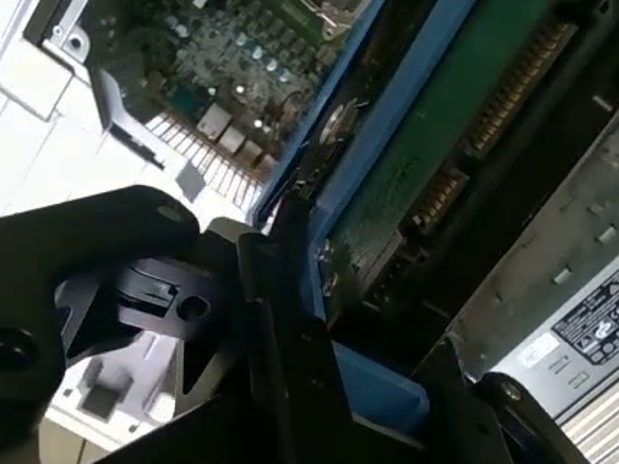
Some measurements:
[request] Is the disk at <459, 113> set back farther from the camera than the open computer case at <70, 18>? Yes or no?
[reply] no
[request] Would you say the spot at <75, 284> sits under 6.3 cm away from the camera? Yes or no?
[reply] no
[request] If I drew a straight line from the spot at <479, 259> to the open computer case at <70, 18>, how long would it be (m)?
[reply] about 0.276 m
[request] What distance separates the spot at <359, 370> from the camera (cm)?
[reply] about 10.2 cm
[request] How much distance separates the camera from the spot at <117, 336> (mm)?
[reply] about 105 mm
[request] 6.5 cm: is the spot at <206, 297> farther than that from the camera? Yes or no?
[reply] yes
